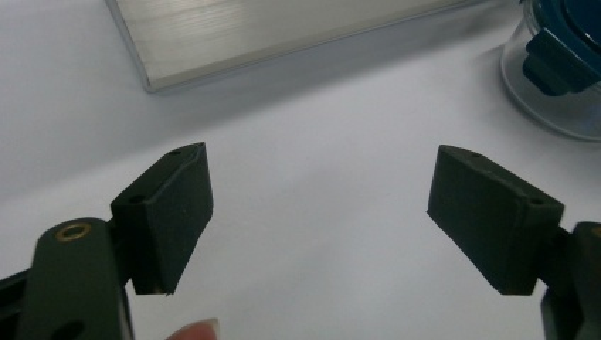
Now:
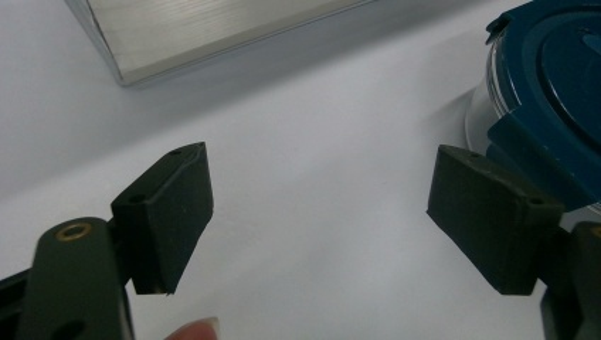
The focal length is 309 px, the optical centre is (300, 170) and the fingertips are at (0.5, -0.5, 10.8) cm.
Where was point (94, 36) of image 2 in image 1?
[129, 43]
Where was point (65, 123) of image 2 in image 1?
[93, 124]
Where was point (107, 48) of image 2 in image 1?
[137, 57]
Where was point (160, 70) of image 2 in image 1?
[185, 79]
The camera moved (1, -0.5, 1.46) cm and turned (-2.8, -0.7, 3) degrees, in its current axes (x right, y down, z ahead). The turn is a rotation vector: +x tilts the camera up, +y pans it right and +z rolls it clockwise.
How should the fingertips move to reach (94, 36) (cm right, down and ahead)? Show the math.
Same point in image 1: (129, 43)
Lens distortion: small
Corrected for the turn = (129, 43) rotated by (2.8, 0.7, -3) degrees = (124, 35)
Shift in x = 124 - 94 = 30 px
Pixels from centre = 124 - 300 = -176 px
Depth = (focal length * move right - pixels from centre * move ahead) / shift = (309 * 1 - (-176) * 1.46) / 30 = (309 - (-256.96)) / 30 = 565.96 / 30 = 18.9 cm
Right of the camera ~ -12.8 cm
Down from the camera ~ -8.3 cm
Offset = (right, down, depth) - fingertips = (-12.8, -8.3, 18.9) - (0.5, -0.5, 10.8) = (-13.3, -7.8, 8.1) cm
Is that point where the fingertips would close? no
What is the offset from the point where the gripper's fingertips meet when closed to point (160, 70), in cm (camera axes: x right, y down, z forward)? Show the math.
Same point in image 1: (185, 79)
Lens distortion: small
Corrected for the turn = (185, 79) rotated by (2.8, 0.7, -3) degrees = (183, 69)
Shift in x = 183 - 160 = 23 px
Pixels from centre = 183 - 300 = -117 px
Depth = (focal length * move right - pixels from centre * move ahead) / shift = (309 * 1 - (-117) * 1.46) / 23 = (309 - (-170.82)) / 23 = 479.82 / 23 = 20.9 cm
Right of the camera = (x - centre x) * depth / focal length = (160 - 300) * 20.9 / 309 = -9.5 cm
Down from the camera = (y - centre y) * depth / focal length = (70 - 170) * 20.9 / 309 = -6.8 cm
Offset = (right, down, depth) - fingertips = (-9.5, -6.8, 20.9) - (0.5, -0.5, 10.8) = (-10.0, -6.3, 10.1) cm
Is that point where the fingertips would close? no
